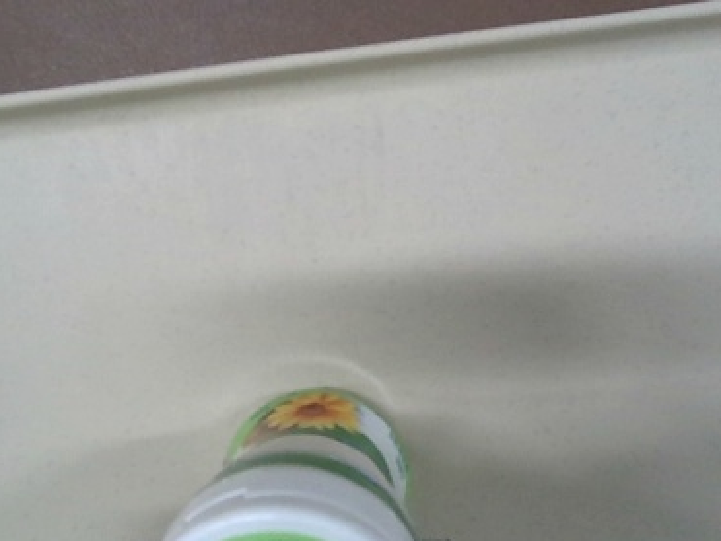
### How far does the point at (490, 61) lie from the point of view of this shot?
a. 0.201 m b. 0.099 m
a.

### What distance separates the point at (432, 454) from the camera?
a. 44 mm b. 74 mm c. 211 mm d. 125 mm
c.

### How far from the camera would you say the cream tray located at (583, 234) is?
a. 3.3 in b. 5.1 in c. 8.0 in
c.

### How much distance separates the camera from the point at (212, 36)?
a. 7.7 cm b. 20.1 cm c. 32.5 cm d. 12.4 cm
b.

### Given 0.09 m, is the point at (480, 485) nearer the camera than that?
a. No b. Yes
a.

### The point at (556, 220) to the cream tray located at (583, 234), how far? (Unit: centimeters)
0.8 cm.

